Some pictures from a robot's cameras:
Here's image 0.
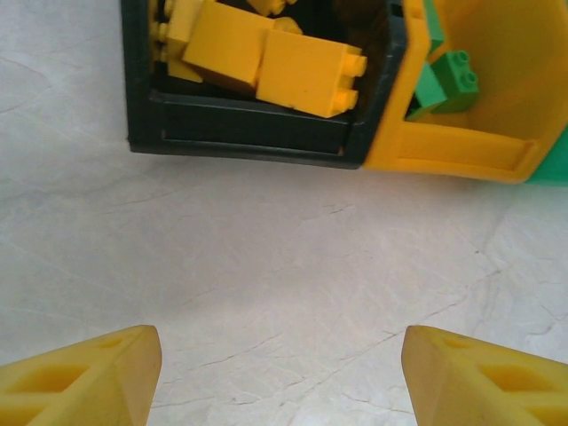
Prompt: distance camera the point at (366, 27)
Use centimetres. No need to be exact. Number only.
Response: 18

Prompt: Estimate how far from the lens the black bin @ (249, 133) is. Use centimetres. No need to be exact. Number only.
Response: 17

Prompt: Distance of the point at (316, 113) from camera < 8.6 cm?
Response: No.

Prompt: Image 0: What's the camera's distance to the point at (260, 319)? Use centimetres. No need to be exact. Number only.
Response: 18

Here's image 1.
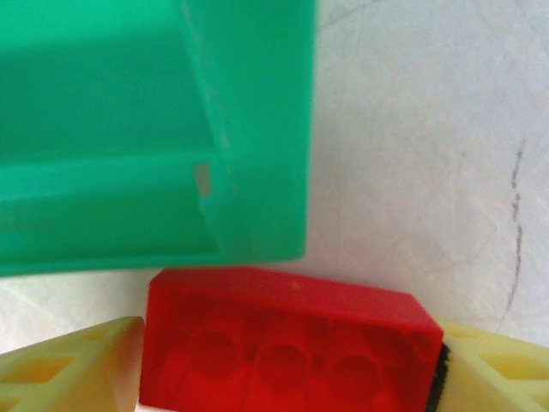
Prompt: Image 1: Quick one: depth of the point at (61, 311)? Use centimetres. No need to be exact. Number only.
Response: 10

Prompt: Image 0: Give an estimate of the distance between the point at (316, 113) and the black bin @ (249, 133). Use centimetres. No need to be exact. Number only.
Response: 3

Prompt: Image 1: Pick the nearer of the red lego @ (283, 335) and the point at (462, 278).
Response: red lego @ (283, 335)

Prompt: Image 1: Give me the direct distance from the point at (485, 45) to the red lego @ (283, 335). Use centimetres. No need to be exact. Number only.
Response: 8

